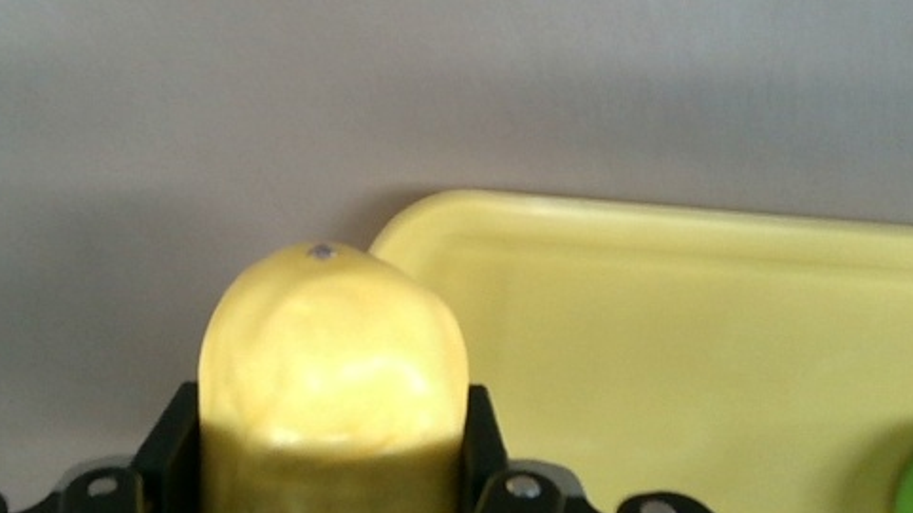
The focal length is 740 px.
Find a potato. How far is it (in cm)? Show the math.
Pixel: (331, 417)
Opposite edges: (199, 429), (463, 440)
Span in the image = √((463 − 199)² + (440 − 429)²) = 264 px
Real span ≈ 5.0 cm
Distance = focal length × real span / span in the image = 740 × 5.0 / 264 = 14.0 cm
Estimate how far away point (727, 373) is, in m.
0.28
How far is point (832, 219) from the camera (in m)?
0.28
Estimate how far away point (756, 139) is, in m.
0.27
